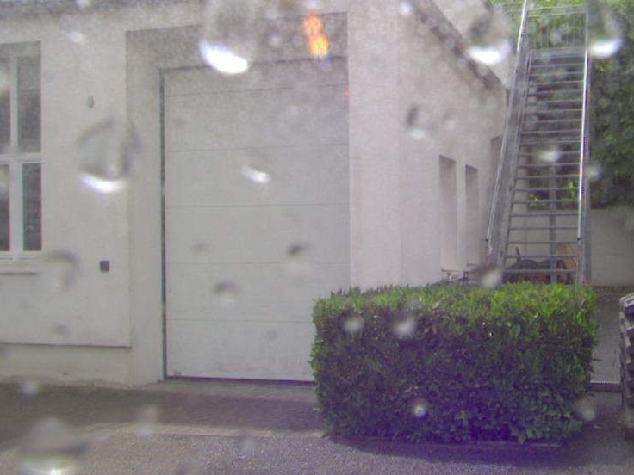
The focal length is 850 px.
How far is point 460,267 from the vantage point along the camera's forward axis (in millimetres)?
10859

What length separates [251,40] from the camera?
30.4 feet

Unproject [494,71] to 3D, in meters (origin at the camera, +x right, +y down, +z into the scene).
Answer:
(2.61, -2.32, 12.12)

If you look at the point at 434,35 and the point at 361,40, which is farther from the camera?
the point at 434,35

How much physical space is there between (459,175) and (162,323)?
4.16 metres

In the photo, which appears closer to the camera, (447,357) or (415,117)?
(447,357)

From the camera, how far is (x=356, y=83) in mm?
8176

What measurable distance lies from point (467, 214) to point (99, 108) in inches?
196

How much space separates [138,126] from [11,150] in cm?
295

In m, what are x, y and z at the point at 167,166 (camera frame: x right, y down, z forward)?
(-1.66, -0.77, 9.72)

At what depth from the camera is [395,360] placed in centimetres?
595

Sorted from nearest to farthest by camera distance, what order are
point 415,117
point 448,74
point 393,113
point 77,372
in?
point 393,113 < point 415,117 < point 77,372 < point 448,74

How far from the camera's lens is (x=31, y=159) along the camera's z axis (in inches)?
394

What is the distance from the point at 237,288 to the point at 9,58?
385 centimetres

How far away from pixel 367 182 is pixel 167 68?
2929 mm

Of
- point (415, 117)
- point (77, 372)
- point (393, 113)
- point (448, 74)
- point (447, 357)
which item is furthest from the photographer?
point (448, 74)

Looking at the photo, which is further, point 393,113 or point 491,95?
point 491,95

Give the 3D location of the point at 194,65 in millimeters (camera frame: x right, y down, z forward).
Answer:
(-1345, -1839, 9514)

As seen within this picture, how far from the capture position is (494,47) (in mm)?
12197

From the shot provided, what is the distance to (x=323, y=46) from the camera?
29.5 ft

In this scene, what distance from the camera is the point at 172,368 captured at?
972 cm

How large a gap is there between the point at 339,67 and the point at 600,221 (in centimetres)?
1103

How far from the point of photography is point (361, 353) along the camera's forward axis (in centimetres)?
635
